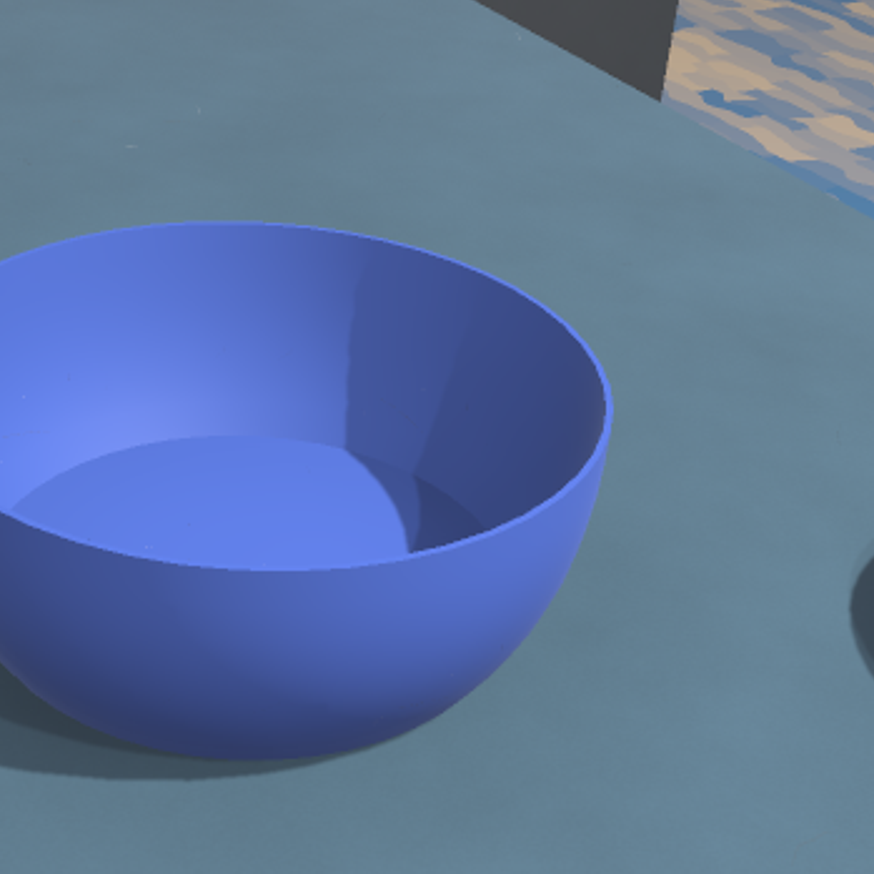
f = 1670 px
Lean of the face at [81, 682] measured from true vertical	18°
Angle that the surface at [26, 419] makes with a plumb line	21°
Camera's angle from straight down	60°
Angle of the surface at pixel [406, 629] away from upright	5°
